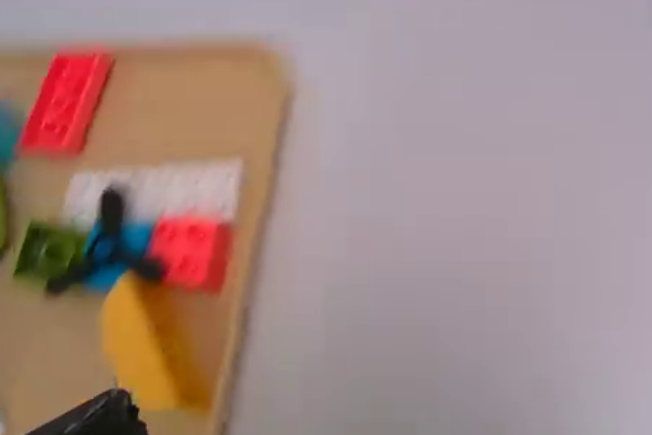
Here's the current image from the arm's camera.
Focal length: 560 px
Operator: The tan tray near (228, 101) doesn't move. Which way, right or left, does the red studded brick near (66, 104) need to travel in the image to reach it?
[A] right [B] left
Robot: A
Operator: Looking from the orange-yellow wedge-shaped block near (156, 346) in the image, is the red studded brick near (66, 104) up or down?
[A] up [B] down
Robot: A
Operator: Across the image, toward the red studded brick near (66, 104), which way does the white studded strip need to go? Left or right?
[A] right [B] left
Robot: B
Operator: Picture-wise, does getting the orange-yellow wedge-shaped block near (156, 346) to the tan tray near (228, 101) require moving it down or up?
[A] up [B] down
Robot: A
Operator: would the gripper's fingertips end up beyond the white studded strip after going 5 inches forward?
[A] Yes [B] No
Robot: B
